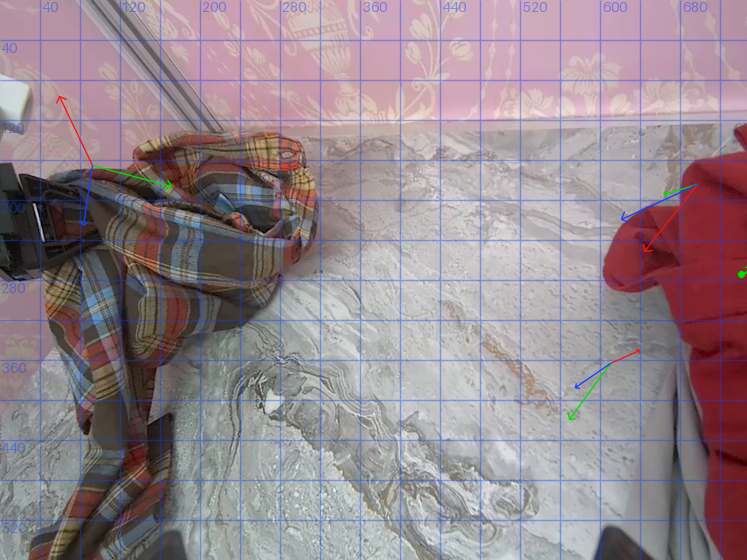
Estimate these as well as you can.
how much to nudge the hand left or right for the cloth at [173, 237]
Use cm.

It's 16.1 cm left.

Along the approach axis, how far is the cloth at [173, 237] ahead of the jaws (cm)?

Around 26.8 cm to go.

